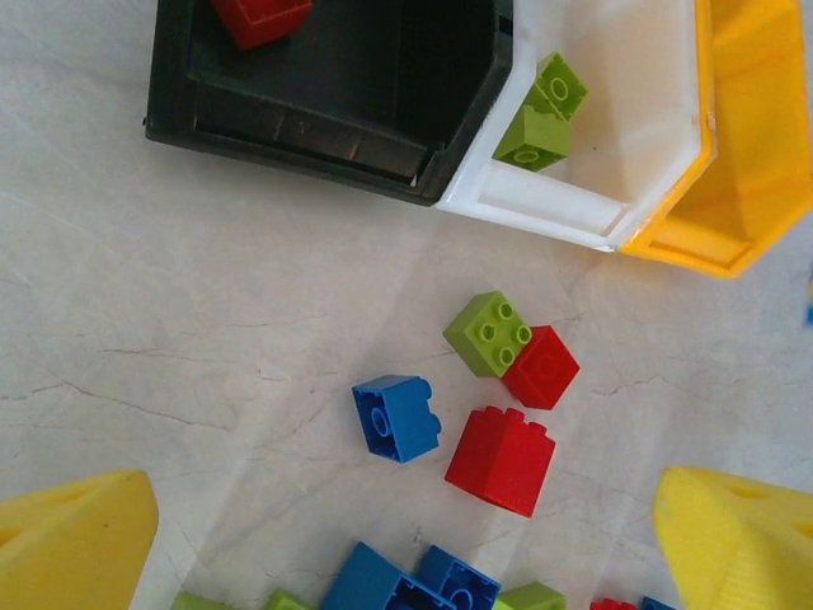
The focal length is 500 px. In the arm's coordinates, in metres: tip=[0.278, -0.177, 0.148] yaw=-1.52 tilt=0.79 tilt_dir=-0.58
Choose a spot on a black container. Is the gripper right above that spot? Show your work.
Black container: at (330, 76)
Where the gripper would land: (240, 438)
Gap right in the picture ≈ 0.032 m
Gap up in the picture ≈ 0.166 m
Picture right, in the arm's axes = (cos(yaw), sin(yaw)) = (cos(-1.52), sin(-1.52)) = (0.051, -0.999)
Picture up, in the arm's axes = (-sin(yaw), cos(yaw)) = (0.999, 0.051)
Move = gap right * picture right + gap up * picture up = 0.032 * (0.051, -0.999) + 0.166 * (0.999, 0.051) = (0.167, -0.024) m
Target = tip + move = (0.278, -0.177) + (0.167, -0.024) = (0.445, -0.201) m
Distance to move = sqrt(0.167^2 + (-0.024)^2) = 0.169 m
Lined up (within 0.02 m)? 0.169 >= 0.02, so no
